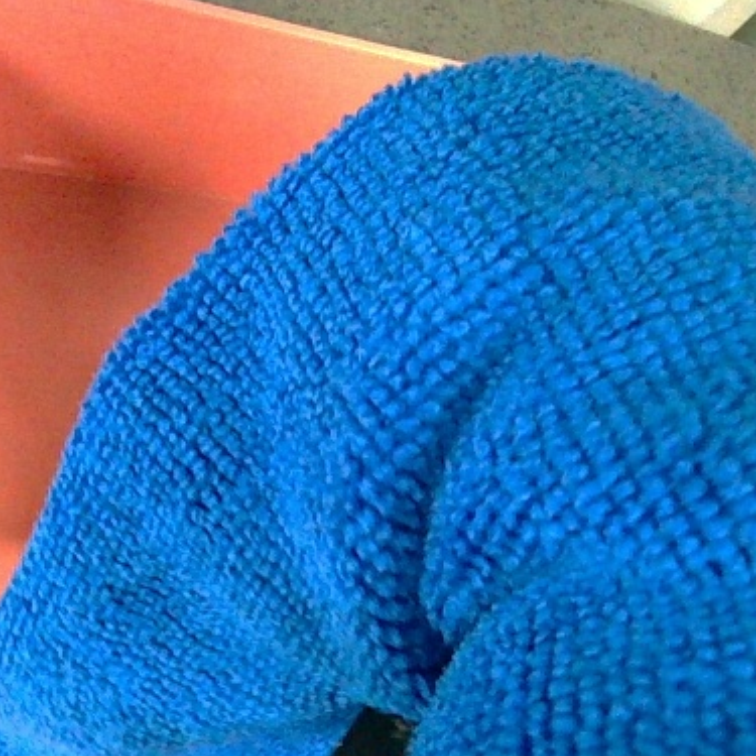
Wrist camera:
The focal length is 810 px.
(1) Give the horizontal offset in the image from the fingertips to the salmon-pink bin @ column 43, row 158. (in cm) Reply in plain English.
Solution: For the salmon-pink bin: 14.7 centimeters left.
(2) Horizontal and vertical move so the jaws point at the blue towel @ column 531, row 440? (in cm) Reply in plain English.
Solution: Move 0.3 centimeters right and 4.0 centimeters up.
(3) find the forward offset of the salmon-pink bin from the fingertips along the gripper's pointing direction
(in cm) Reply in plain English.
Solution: 25.1 centimeters.
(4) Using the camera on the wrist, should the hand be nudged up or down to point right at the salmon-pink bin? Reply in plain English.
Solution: It's up.
